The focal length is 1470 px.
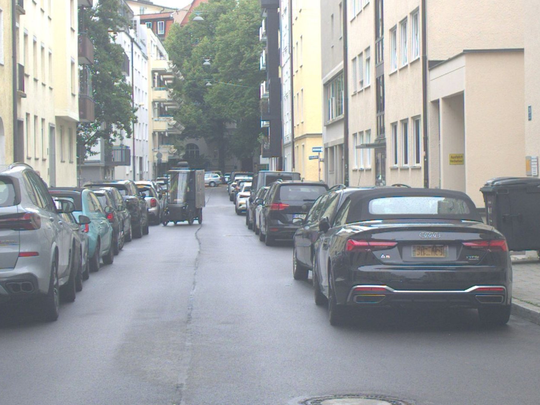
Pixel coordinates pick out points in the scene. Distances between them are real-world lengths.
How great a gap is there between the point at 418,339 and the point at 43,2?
39581mm

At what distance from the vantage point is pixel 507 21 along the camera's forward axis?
1419 inches

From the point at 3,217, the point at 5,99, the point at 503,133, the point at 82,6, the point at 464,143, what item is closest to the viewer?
the point at 3,217

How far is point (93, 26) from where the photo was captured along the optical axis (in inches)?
2835

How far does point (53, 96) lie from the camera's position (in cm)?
5387

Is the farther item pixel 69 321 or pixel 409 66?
pixel 409 66

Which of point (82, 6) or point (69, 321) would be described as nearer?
point (69, 321)

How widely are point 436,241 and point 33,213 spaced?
428 centimetres

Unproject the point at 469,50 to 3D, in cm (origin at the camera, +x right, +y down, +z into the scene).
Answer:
(486, -368, 3603)

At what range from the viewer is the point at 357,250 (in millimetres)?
14286

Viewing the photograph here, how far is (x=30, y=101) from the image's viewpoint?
4665 centimetres

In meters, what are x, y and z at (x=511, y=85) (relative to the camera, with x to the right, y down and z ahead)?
(5.07, -2.44, 31.10)

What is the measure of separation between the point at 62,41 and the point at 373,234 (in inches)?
1751

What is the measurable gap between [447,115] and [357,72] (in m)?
21.3

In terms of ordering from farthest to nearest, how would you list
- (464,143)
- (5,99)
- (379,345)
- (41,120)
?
(41,120) → (5,99) → (464,143) → (379,345)

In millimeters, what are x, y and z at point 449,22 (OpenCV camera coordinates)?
(4371, -4364, 36007)

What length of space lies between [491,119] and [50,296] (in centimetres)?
1717

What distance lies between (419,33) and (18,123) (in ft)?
40.8

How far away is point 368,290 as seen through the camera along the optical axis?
45.9 feet

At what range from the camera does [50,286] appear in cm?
1549

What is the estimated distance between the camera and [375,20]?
51.2m

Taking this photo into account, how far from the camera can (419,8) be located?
40.2 metres

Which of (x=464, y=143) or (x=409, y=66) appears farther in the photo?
(x=409, y=66)
